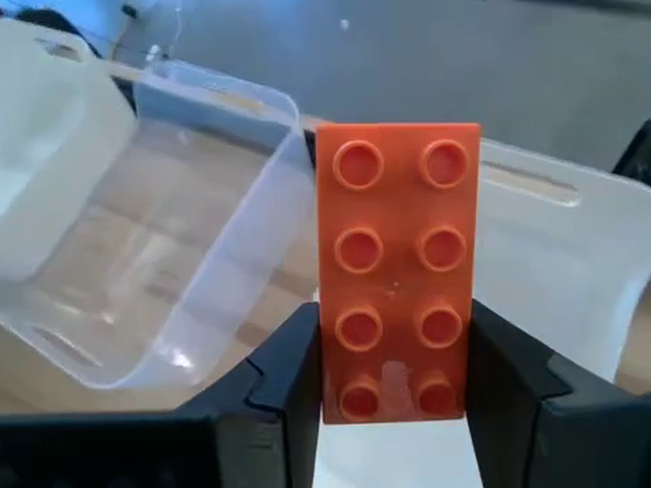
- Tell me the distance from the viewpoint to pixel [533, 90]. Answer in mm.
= 1170
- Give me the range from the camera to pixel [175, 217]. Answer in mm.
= 360
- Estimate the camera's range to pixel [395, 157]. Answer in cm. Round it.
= 8
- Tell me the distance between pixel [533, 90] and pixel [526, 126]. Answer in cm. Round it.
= 12
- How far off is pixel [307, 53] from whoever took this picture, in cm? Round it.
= 141
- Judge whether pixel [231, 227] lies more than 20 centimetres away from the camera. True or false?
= True.
